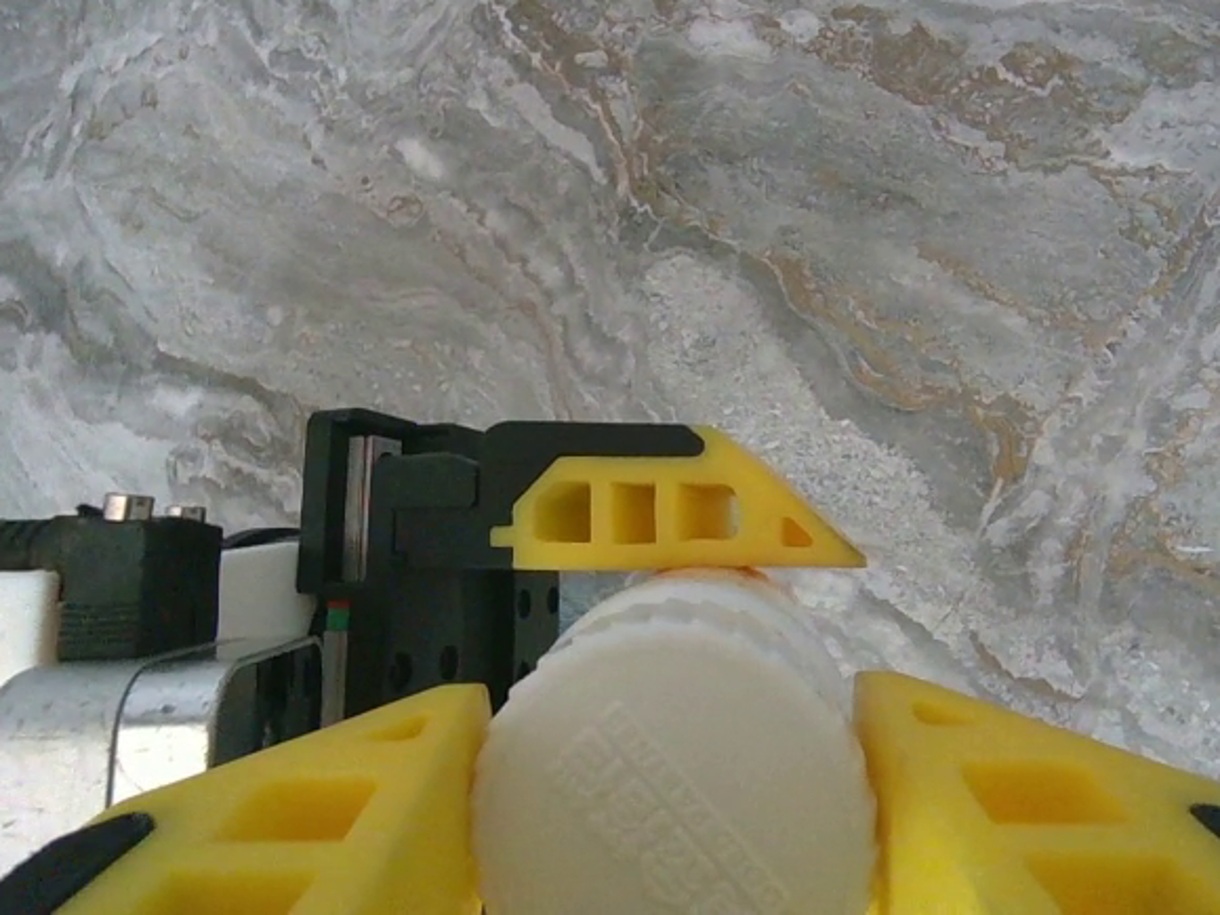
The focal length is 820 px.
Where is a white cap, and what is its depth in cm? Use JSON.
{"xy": [672, 768], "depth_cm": 7.6}
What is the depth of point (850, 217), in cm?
32.0
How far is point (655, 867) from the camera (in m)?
0.074
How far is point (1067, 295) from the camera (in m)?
0.291
